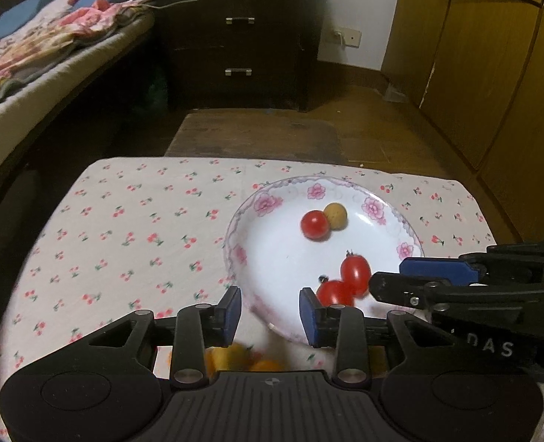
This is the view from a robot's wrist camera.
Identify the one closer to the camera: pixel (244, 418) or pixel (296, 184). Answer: Pixel (244, 418)
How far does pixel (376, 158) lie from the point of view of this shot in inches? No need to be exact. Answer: Roughly 34 in
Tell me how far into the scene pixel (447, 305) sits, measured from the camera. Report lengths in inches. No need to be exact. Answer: Roughly 4 in
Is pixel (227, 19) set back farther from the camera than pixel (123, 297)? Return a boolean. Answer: True
